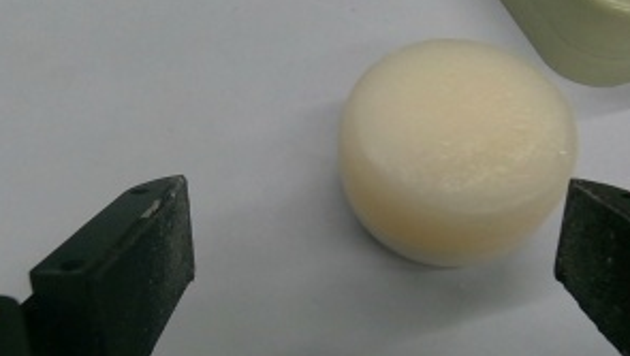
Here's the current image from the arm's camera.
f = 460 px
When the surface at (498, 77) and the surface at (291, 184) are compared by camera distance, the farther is the surface at (291, 184).
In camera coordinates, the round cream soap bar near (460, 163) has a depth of 11.5 cm.
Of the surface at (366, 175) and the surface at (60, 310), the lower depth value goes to the surface at (60, 310).
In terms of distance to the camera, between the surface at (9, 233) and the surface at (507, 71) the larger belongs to the surface at (9, 233).
